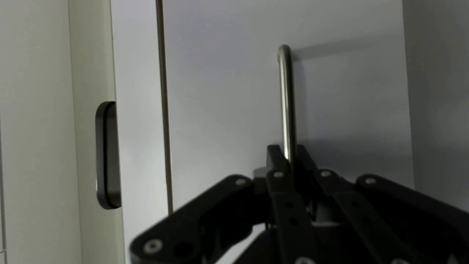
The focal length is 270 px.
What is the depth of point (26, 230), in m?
0.637
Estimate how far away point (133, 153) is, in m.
0.214
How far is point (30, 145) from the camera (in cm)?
66.4
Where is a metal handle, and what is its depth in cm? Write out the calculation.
Position in the image: (285, 99)
Edges: (283, 44), (291, 165)
Size in pixels = √((291 − 283)² + (165 − 44)²) = 121 px
Actual size ≈ 7.9 cm
Distance = focal length × actual size / size in pixels = 270 × 7.9 / 121 = 17.6 cm
